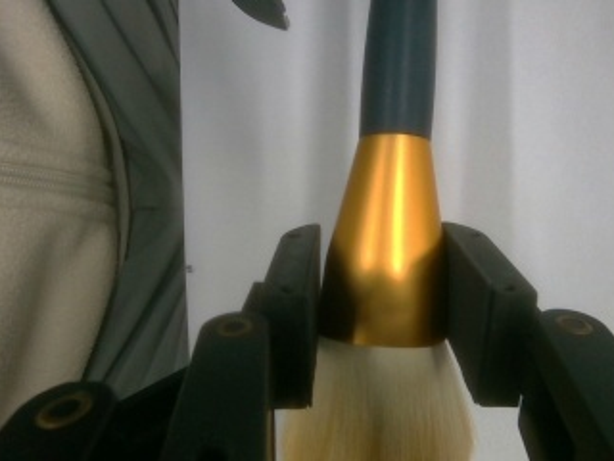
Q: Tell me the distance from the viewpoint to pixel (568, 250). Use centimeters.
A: 16.4 cm
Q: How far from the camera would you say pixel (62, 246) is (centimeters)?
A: 23.6 cm
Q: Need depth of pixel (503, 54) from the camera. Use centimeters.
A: 16.4 cm
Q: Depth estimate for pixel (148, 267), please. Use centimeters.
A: 27.2 cm
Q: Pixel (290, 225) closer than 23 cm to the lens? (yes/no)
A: Yes
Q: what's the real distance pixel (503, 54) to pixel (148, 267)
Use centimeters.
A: 23.0 cm
